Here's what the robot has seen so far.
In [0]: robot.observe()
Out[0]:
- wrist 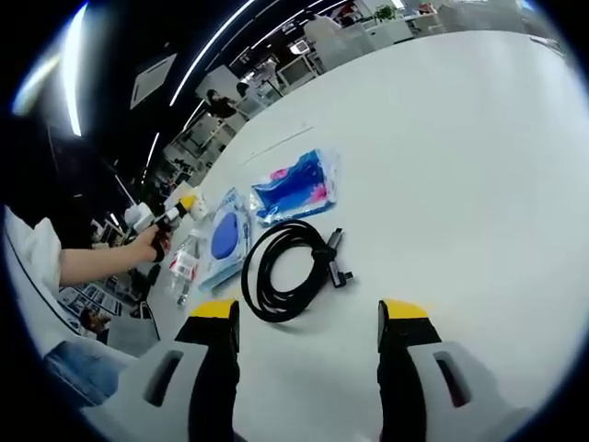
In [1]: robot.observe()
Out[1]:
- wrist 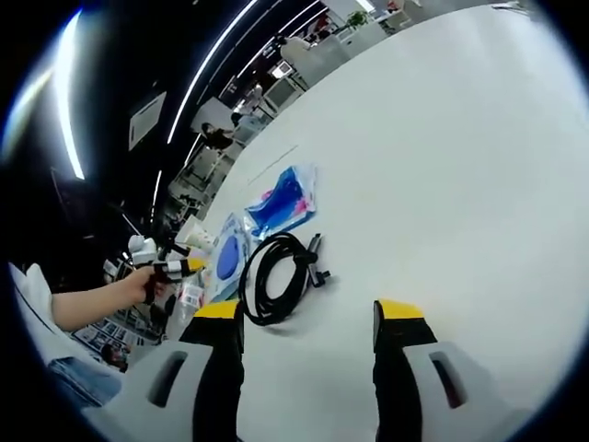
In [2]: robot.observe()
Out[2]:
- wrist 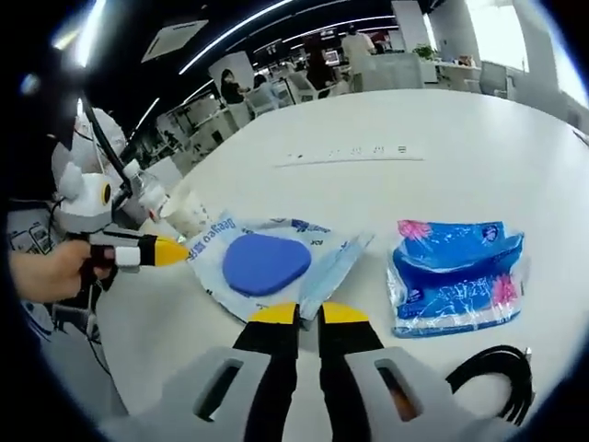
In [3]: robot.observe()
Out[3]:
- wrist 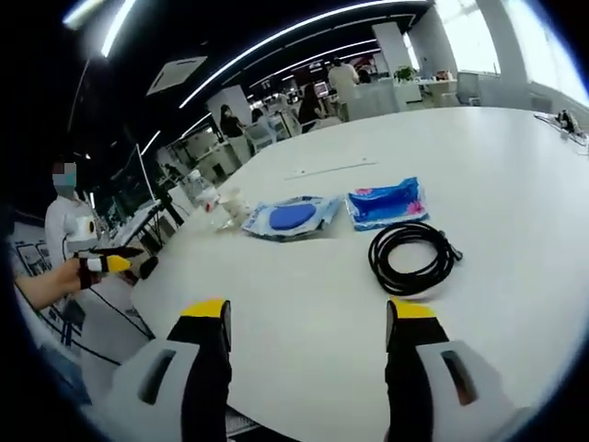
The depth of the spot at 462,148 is 38 cm.
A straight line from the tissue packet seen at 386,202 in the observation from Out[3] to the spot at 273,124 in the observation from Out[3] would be 330 cm long.
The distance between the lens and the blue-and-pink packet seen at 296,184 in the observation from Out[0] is 27 cm.
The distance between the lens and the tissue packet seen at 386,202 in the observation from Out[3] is 32 cm.
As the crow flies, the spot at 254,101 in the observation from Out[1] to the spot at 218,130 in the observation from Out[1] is 90 cm.
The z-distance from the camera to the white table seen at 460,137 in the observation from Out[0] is 16 cm.
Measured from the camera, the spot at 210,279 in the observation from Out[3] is 36 cm away.
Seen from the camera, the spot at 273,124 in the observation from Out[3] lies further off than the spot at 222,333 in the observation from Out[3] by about 307 cm.
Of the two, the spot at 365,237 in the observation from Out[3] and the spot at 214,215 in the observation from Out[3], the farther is the spot at 214,215 in the observation from Out[3].
